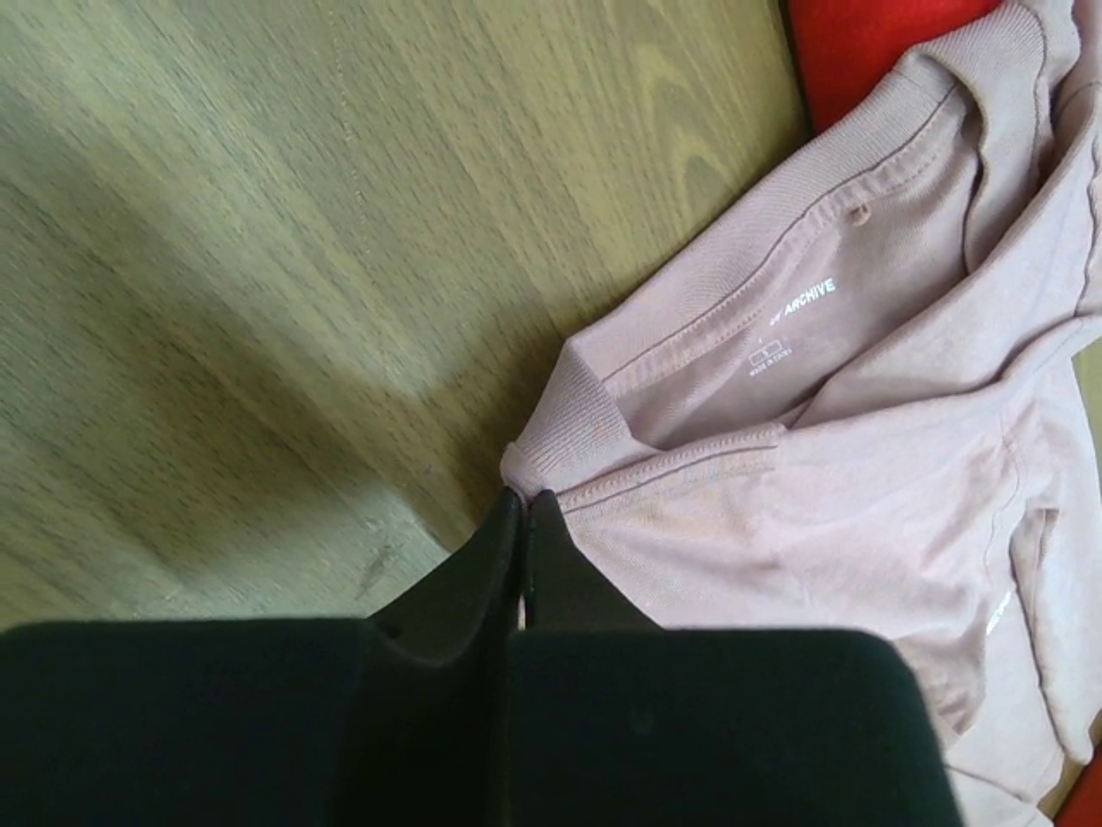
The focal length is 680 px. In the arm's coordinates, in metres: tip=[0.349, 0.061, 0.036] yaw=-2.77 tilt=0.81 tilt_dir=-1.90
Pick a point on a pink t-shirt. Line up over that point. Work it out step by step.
Pink t-shirt: pixel (823, 429)
Spot straight below the gripper: (476, 474)
Offset right in the image ≈ 0.102 m
Offset up in the image ≈ 0.000 m
Image right, in the arm's axes = (cos(yaw), sin(yaw)) = (cos(-2.77), sin(-2.77)) = (-0.932, -0.363)
Image up, in the arm's axes = (-sin(yaw), cos(yaw)) = (0.363, -0.932)
Move = offset right × image right + offset up × image up = 0.102 × (-0.932, -0.363) + 0.000 × (0.363, -0.932) = (-0.095, -0.037) m
Target = tip + move = (0.349, 0.061) + (-0.095, -0.037) = (0.254, 0.024) m
Distance to move = √((-0.095)² + (-0.037)²) = 0.102 m
Lined up before moving (within 0.02 m)? 0.102 ≥ 0.02, so no
